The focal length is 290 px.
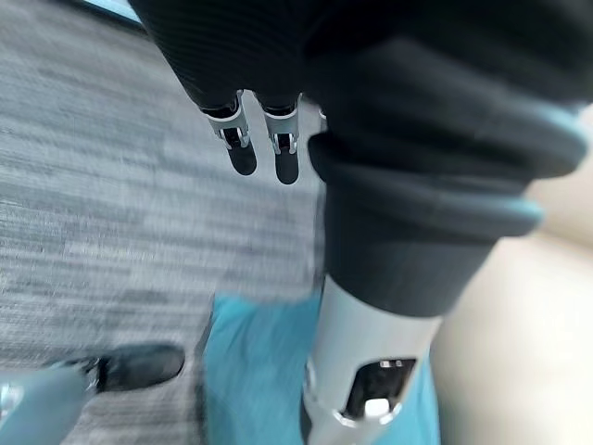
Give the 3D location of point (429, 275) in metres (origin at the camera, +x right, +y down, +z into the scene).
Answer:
(0.027, 0.008, 0.063)

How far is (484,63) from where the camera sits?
0.145ft

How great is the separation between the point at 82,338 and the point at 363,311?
558 millimetres

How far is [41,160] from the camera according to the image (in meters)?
0.51

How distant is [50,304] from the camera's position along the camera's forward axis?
459 mm

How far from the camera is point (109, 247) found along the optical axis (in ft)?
1.69

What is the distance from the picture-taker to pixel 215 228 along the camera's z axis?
0.60 m

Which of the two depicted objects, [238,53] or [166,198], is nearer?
[238,53]

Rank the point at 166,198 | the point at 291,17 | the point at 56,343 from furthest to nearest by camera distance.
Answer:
the point at 166,198
the point at 56,343
the point at 291,17

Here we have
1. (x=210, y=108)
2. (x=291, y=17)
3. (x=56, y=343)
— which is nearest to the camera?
(x=291, y=17)

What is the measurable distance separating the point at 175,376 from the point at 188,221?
0.927 feet

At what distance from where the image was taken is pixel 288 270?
2.111 ft

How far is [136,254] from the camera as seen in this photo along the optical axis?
1.726ft

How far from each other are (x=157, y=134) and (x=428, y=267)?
671mm

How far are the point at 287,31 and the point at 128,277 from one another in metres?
0.56

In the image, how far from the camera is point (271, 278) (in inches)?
24.39

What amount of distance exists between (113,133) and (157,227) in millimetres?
211

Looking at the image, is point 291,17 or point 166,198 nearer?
point 291,17

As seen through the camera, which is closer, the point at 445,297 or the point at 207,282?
the point at 445,297

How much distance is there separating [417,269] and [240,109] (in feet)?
0.42

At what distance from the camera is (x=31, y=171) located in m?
0.50

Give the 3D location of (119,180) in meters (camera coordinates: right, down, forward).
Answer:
(-0.345, -0.111, 0.550)

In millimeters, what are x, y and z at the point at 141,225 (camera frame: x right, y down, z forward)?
(-301, -25, 542)
